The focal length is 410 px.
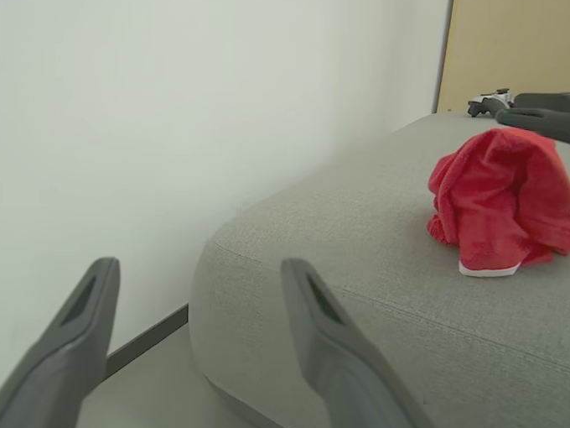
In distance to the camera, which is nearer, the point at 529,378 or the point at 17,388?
the point at 17,388

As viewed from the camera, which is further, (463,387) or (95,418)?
(95,418)

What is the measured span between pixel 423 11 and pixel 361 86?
0.61 meters

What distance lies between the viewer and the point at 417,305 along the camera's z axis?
1.457 feet

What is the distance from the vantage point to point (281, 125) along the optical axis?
1105 millimetres

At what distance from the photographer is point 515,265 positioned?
1.458ft

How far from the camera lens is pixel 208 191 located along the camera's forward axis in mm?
921

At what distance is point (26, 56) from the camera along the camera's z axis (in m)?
0.54

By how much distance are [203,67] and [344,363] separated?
84.0 centimetres

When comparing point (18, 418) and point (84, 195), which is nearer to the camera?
point (18, 418)

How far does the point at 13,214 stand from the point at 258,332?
1.361 ft

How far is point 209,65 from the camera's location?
2.764ft

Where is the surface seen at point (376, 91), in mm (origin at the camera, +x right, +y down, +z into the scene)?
(320, -436, 1566)

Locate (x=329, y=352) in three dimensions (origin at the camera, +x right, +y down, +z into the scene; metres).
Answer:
(0.008, 0.026, 0.078)

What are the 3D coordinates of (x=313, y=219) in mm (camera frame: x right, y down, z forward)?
(37, 8, 582)

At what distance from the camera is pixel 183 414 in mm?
705

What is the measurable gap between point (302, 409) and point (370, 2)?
128.6 centimetres

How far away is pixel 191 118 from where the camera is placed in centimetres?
82.9

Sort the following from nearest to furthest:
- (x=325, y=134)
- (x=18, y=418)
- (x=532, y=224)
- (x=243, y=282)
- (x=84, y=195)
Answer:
(x=18, y=418), (x=532, y=224), (x=243, y=282), (x=84, y=195), (x=325, y=134)

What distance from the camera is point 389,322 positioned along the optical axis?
0.45m

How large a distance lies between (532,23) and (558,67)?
0.730 ft

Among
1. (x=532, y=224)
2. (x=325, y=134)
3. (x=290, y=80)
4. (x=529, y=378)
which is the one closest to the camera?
(x=529, y=378)

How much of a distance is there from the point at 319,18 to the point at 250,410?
3.292 ft
